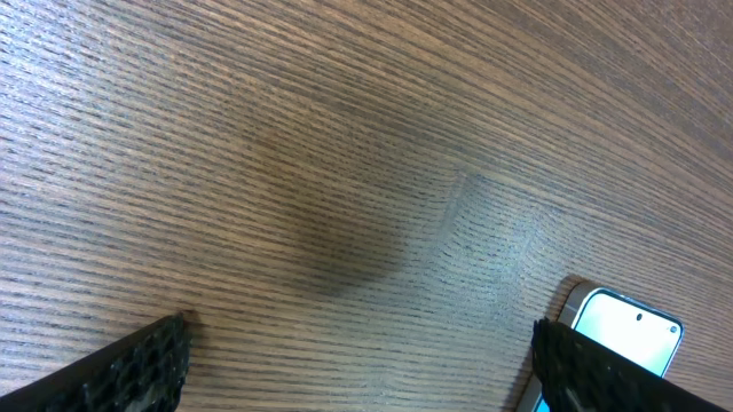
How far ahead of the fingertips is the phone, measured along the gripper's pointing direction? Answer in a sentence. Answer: Moving straight along its axis, the tool tip reaches the level of the phone after 48 mm.
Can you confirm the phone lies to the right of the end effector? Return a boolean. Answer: true
